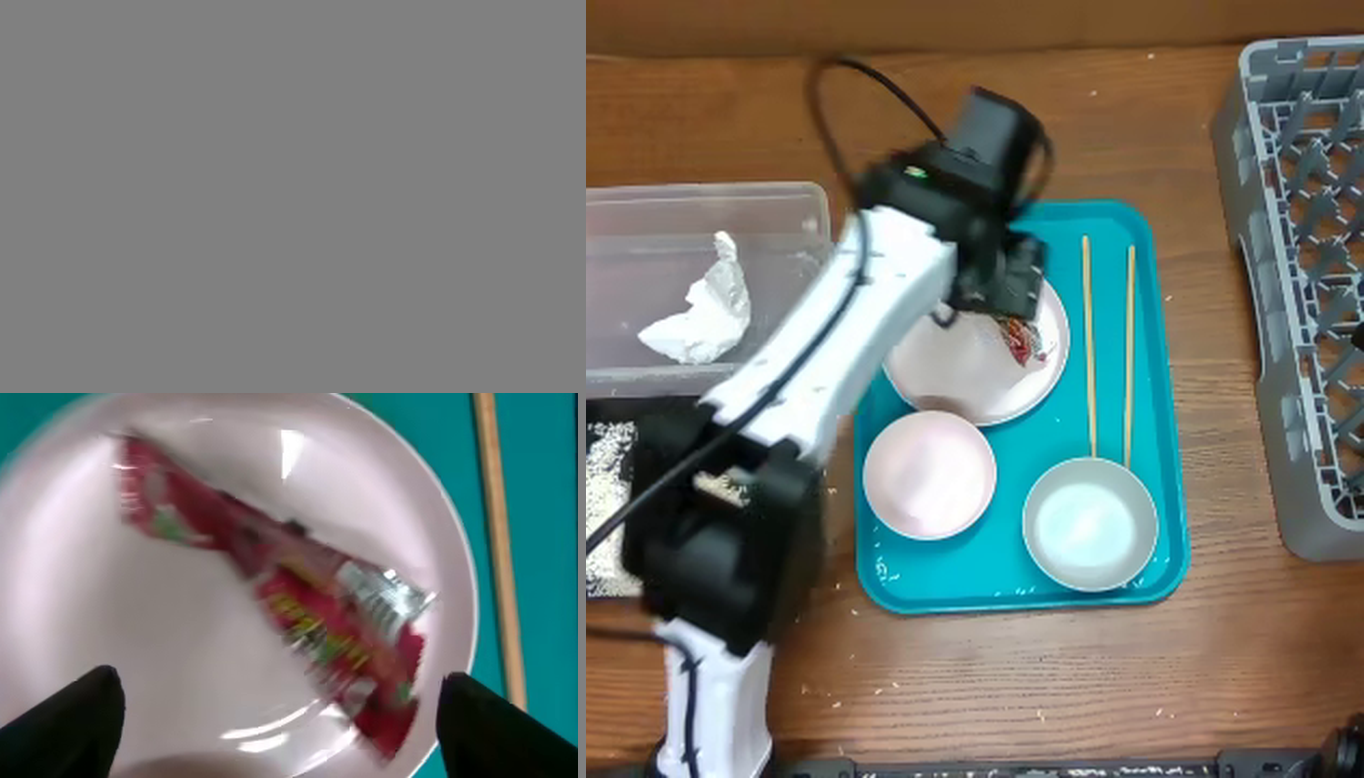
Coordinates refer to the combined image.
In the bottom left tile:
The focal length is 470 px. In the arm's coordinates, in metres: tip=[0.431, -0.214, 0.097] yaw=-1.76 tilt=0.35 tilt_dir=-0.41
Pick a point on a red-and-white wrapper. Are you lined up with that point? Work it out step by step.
Red-and-white wrapper: pixel (282, 576)
Where the gripper would land: (265, 615)
Offset right in the picture ≈ 0.005 m
Offset up in the picture ≈ 0.012 m
Picture right, in the arm's axes = (cos(yaw), sin(yaw)) = (cos(-1.76), sin(-1.76)) = (-0.188, -0.982)
Picture up, in the arm's axes = (-sin(yaw), cos(yaw)) = (0.982, -0.188)
Move = offset right × picture right + offset up × picture up = 0.005 × (-0.188, -0.982) + 0.012 × (0.982, -0.188) = (0.011, -0.007) m
Goal = tip + move = (0.431, -0.214) + (0.011, -0.007) = (0.442, -0.221) m
Distance to move = √(0.011² + (-0.007)²) = 0.013 m
Lined up (within 0.02 m)? 0.013 < 0.02, so yes
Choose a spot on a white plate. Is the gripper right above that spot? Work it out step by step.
White plate: pixel (69, 584)
Where the gripper would land: (265, 615)
Offset right in the picture ≈ -0.074 m
Offset up in the picture ≈ 0.002 m
Picture right, in the arm's axes = (cos(yaw), sin(yaw)) = (cos(-1.76), sin(-1.76)) = (-0.188, -0.982)
Picture up, in the arm's axes = (-sin(yaw), cos(yaw)) = (0.982, -0.188)
Move = offset right × picture right + offset up × picture up = -0.074 × (-0.188, -0.982) + 0.002 × (0.982, -0.188) = (0.016, 0.072) m
Goal = tip + move = (0.431, -0.214) + (0.016, 0.072) = (0.447, -0.142) m
Distance to move = √(0.016² + 0.072²) = 0.074 m
Lined up (within 0.02 m)? 0.074 ≥ 0.02, so no
